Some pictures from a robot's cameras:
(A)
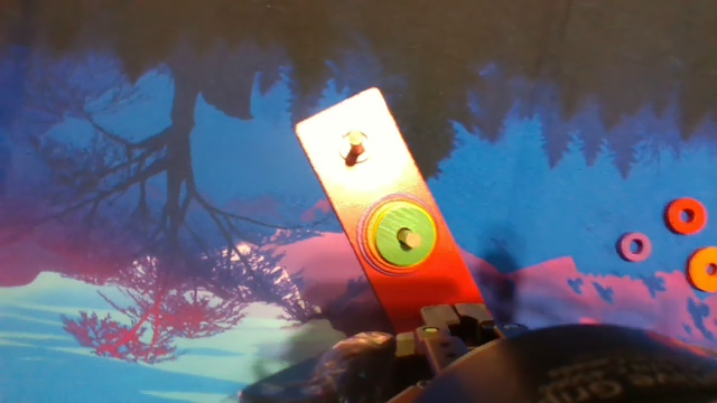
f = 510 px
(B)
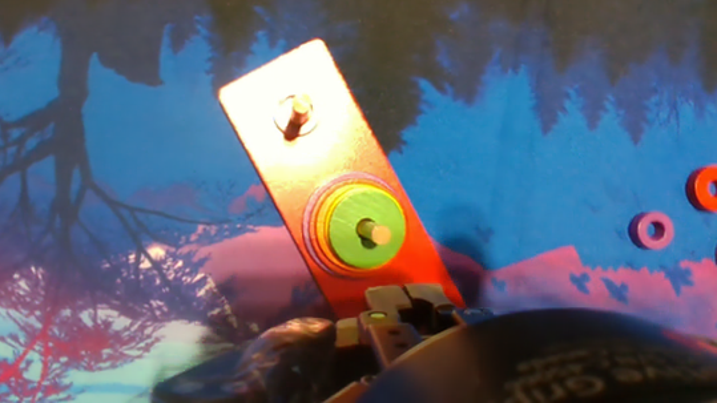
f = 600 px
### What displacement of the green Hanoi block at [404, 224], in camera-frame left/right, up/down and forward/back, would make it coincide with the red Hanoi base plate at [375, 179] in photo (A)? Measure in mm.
left: 16, up: 27, forward: 37

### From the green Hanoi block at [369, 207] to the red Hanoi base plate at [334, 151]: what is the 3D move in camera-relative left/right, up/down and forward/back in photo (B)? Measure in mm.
left: 13, up: 26, forward: 38

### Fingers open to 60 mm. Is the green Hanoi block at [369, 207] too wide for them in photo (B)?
no

